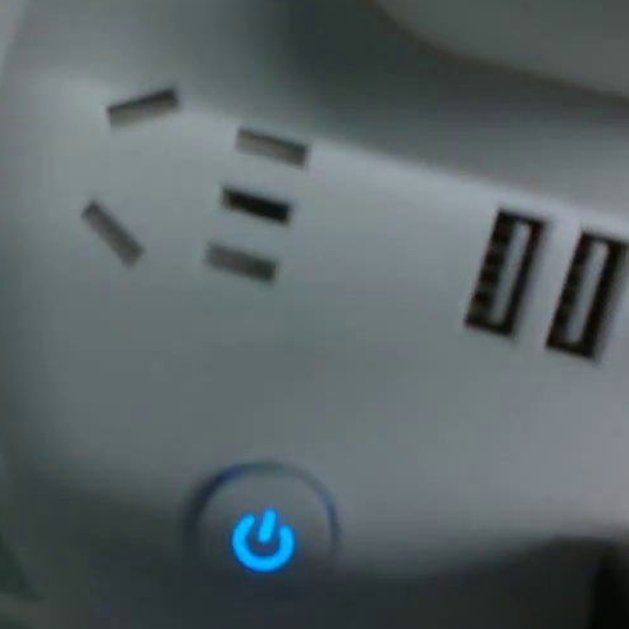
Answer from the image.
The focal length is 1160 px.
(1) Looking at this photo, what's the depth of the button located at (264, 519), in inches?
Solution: 4.9 inches.
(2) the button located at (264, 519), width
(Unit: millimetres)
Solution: 15 millimetres.
